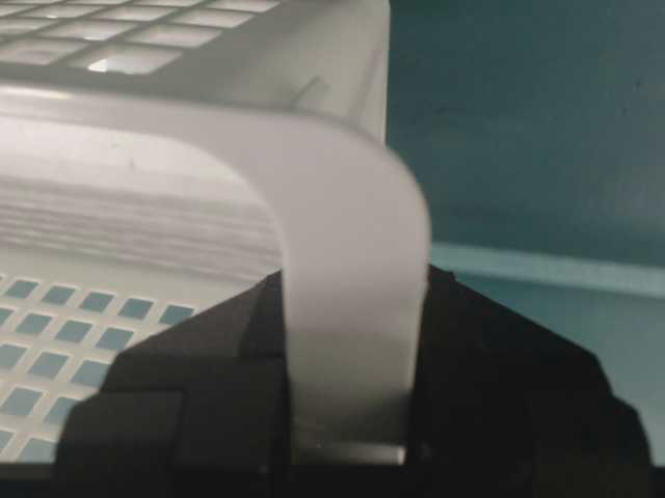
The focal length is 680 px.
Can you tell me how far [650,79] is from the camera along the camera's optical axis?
21.0 cm

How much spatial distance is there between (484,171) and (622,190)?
1.86 inches

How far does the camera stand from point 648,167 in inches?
8.91

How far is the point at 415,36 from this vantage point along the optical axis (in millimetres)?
220

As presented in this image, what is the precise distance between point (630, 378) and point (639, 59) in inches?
5.30

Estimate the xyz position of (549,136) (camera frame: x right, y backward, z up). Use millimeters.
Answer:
(75, -228, 43)

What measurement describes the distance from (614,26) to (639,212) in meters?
0.067

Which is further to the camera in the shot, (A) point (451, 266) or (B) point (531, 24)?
(A) point (451, 266)

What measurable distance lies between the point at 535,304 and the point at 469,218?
47 millimetres

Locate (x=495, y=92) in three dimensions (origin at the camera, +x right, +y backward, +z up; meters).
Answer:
(0.055, -0.224, 0.057)

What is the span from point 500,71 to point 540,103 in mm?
17

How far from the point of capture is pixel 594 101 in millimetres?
218

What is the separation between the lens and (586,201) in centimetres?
23.9

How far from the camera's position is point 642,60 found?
0.207 m

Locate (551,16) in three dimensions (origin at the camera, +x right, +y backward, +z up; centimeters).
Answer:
(6.8, -20.7, 7.6)

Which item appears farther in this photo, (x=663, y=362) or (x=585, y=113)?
(x=663, y=362)

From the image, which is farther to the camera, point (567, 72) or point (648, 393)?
point (648, 393)

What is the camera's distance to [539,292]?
0.265 metres

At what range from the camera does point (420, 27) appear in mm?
218

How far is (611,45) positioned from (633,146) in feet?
0.118

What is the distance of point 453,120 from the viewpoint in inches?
9.17
